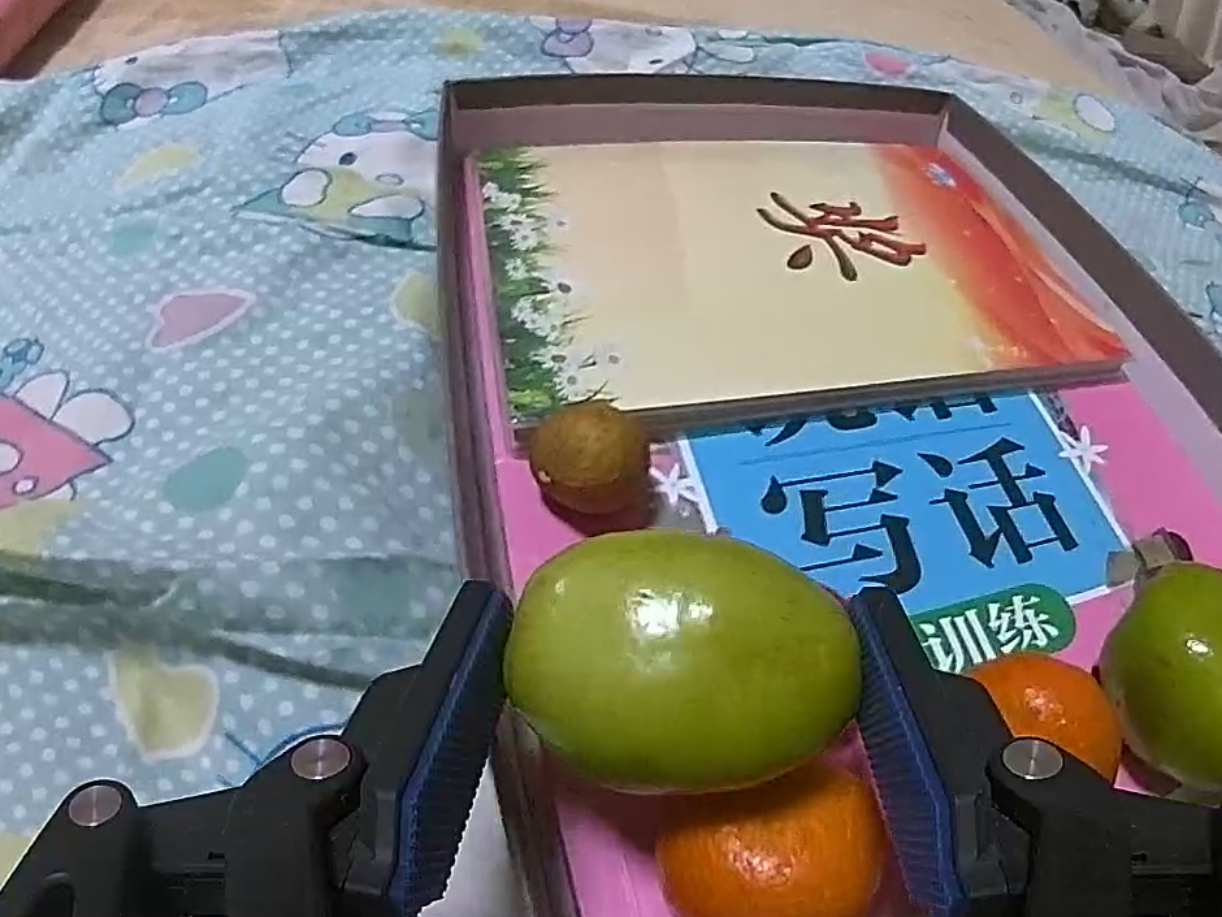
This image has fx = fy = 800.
Looking at the small brown fruit near (586,454), how wide is it? [mm] -> 27
What's farther from the viewpoint: the big green fruit near (684,660) or the blue cartoon-print quilt near (53,341)? -> blue cartoon-print quilt
Could you estimate how far the shallow box near (1221,373) is from the camera? [mm] -> 216
